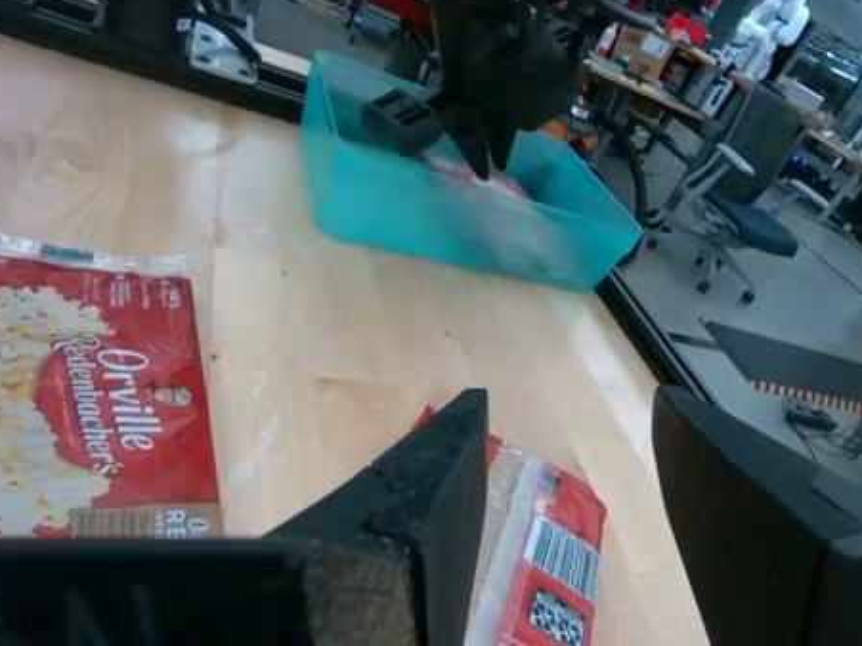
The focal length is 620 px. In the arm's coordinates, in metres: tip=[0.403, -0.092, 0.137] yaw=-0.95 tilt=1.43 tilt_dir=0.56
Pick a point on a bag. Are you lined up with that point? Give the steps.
Bag: at (50, 408)
Spot straight below the gripper: below the image
Gap right in the image ≈ -0.126 m
Gap up in the image ≈ 0.079 m
Image right, in the arm's axes = (cos(yaw), sin(yaw)) = (cos(-0.95), sin(-0.95)) = (0.582, -0.813)
Image up, in the arm's axes = (-sin(yaw), cos(yaw)) = (0.813, 0.582)
Move = gap right × image right + gap up × image up = -0.126 × (0.582, -0.813) + 0.079 × (0.813, 0.582) = (-0.009, 0.148) m
Target = tip + move = (0.403, -0.092) + (-0.009, 0.148) = (0.394, 0.056) m
Length of the move = √((-0.009)² + 0.148²) = 0.148 m
Lined up (within 0.02 m)? 0.148 ≥ 0.02, so no
